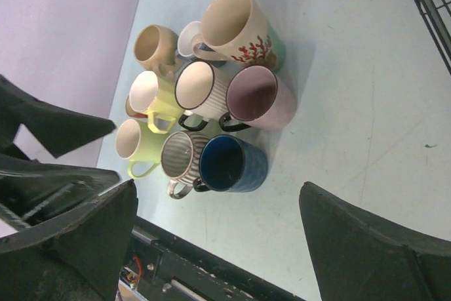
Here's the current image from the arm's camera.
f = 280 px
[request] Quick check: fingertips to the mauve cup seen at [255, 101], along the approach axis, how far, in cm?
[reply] 29.1 cm
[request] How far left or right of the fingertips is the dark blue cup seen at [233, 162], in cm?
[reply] Right 2.4 cm
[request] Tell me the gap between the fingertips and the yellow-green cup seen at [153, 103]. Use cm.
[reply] 40.3 cm
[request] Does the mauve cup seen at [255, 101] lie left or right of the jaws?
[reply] Right
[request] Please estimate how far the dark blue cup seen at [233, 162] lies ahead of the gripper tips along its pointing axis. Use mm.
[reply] 222 mm
